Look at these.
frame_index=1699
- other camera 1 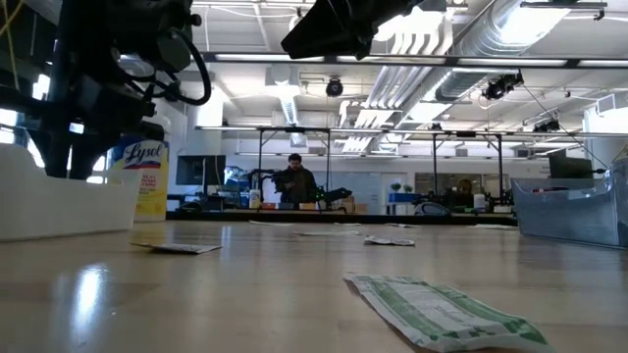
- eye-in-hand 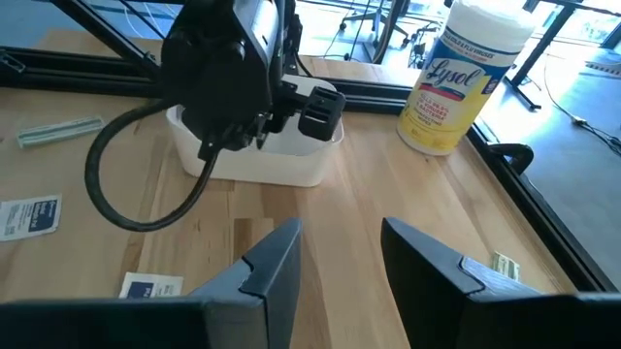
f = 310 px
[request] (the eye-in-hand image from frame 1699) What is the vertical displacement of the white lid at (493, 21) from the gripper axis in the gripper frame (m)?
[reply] up: 0.097 meters
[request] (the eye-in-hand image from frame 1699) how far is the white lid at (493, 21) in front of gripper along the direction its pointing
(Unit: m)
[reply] about 0.314 meters
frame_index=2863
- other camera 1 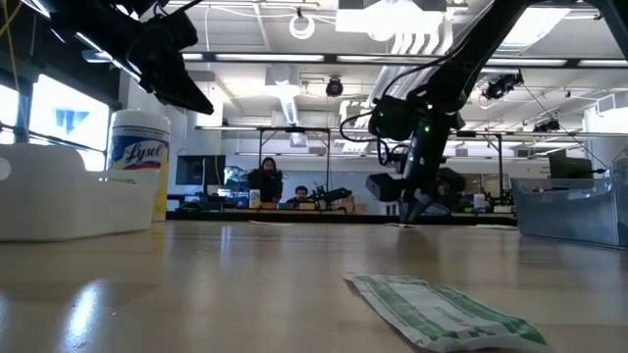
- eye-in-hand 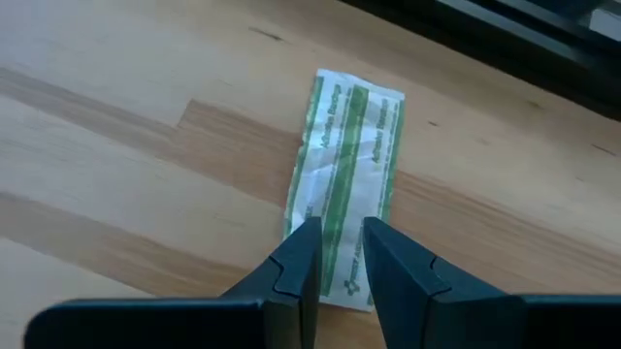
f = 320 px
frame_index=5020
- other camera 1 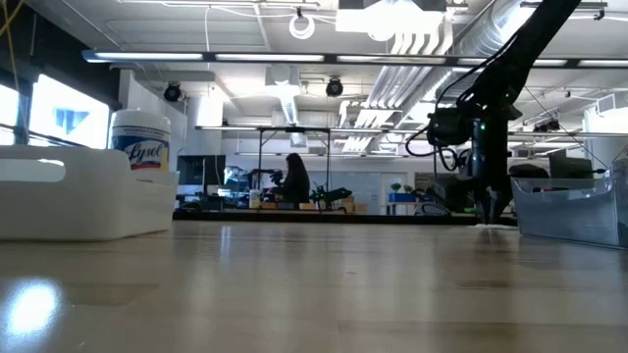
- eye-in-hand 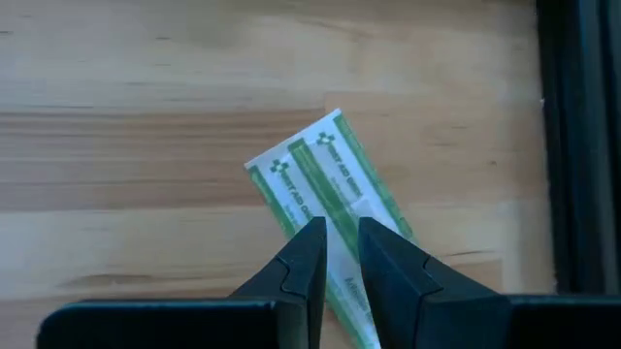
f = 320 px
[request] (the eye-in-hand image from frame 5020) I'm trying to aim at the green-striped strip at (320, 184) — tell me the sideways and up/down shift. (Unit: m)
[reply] left: 0.009 meters, up: 0.009 meters
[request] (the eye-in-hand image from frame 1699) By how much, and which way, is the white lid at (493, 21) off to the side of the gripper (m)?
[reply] right: 0.198 meters
